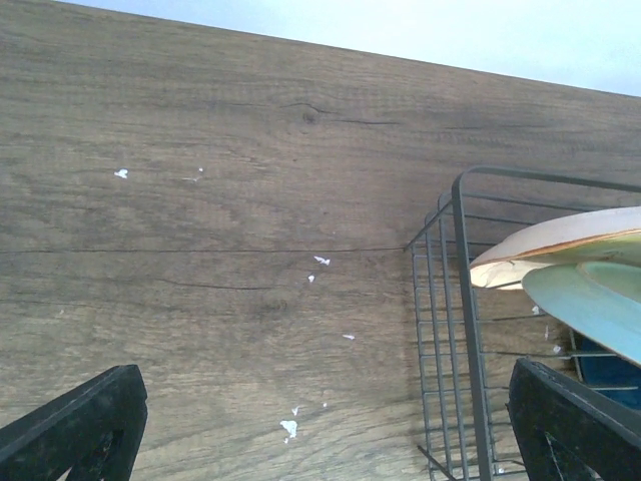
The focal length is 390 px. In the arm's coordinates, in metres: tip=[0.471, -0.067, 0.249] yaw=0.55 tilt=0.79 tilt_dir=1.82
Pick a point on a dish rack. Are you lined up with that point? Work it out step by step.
Dish rack: pixel (473, 333)
Spot straight below the gripper: (244, 375)
Error right in the picture: about 0.130 m
Error up in the picture: about 0.025 m
Picture right, in the arm's axes = (cos(yaw), sin(yaw)) = (cos(0.55), sin(0.55)) = (0.853, 0.523)
Picture up, in the arm's axes = (-sin(yaw), cos(yaw)) = (-0.523, 0.853)
Move = error right * picture right + error up * picture up = 0.130 * (0.853, 0.523) + 0.025 * (-0.523, 0.853) = (0.098, 0.089) m
Target = tip + move = (0.471, -0.067) + (0.098, 0.089) = (0.569, 0.022) m
Distance to move = sqrt(0.098^2 + 0.089^2) = 0.132 m
Lined up (within 0.02 m)? 0.132 >= 0.02, so no
